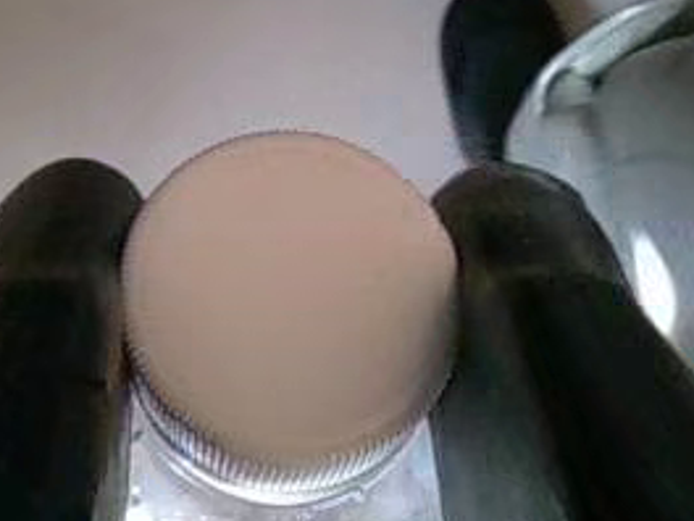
With the gripper opened to 5 centimeters, will the pale round cap at pixel (287, 269) fit between the fingers? (Y/N) Y.
